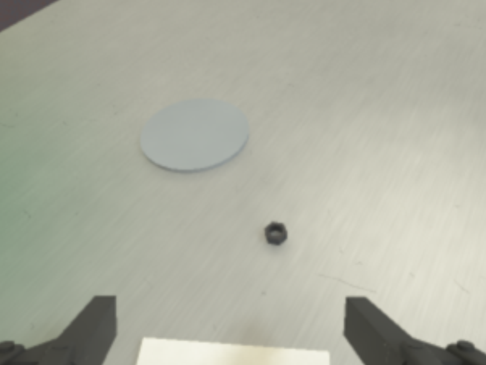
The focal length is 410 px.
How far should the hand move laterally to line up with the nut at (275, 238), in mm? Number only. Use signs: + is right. +32
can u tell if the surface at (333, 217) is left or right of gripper right
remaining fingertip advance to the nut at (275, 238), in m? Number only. 0.09
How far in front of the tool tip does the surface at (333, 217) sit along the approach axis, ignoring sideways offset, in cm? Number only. 11
